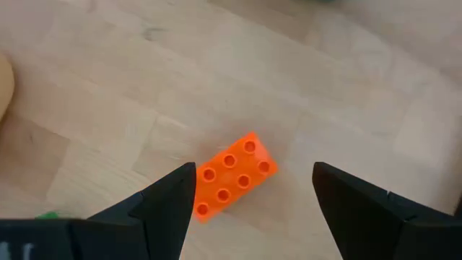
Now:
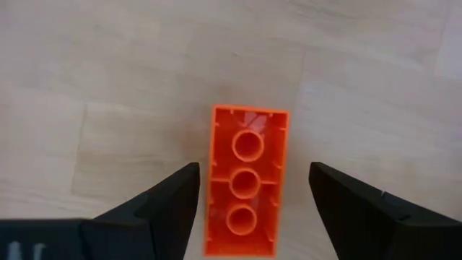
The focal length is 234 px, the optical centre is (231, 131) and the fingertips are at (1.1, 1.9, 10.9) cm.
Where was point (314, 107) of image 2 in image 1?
[303, 151]
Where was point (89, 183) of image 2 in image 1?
[144, 165]
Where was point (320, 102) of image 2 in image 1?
[307, 148]
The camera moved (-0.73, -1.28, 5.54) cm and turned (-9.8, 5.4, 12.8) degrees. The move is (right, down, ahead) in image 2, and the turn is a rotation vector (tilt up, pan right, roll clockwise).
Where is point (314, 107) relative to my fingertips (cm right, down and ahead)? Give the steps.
Match in image 1: (303, 151)
Lens distortion: small
With the camera's turn undone = (303, 151) rotated by (9.8, -5.4, -12.8) degrees = (278, 97)
Parallax in x = 278 - 314 = -36 px
Pixels from centre = 278 - 231 = 47 px
Depth = (focal length * move right - pixels from centre * move ahead) / parallax = (234 * (-0.73) - 47 * 5.54) / (-36) = (-170.82 - 260.38) / (-36) = -431.2 / (-36) = 12.0 cm
Right of the camera = (x - centre x) * depth / focal length = (314 - 231) * 12.0 / 234 = 4.3 cm
Down from the camera = (y - centre y) * depth / focal length = (107 - 131) * 12.0 / 234 = -1.2 cm
Offset = (right, down, depth) - fingertips = (4.3, -1.2, 12.0) - (1.1, 1.9, 10.9) = (3.2, -3.1, 1.1) cm
If I closed now, would that point be between the fingertips? no
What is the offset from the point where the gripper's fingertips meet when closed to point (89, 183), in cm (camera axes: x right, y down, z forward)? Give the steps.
Match in image 1: (144, 165)
Lens distortion: small
With the camera's turn undone = (144, 165) rotated by (9.8, -5.4, -12.8) degrees = (125, 147)
Parallax in x = 125 - 89 = 36 px
Pixels from centre = 125 - 231 = -106 px
Depth = (focal length * move right - pixels from centre * move ahead) / parallax = (234 * (-0.73) - (-106) * 5.54) / 36 = (-170.82 - (-587.24)) / 36 = 416.42 / 36 = 11.6 cm
Right of the camera ~ -7.2 cm
Down from the camera ~ 2.6 cm
Offset = (right, down, depth) - fingertips = (-7.2, 2.6, 11.6) - (1.1, 1.9, 10.9) = (-8.3, 0.7, 0.7) cm
If I closed now, would that point be between the fingertips? no
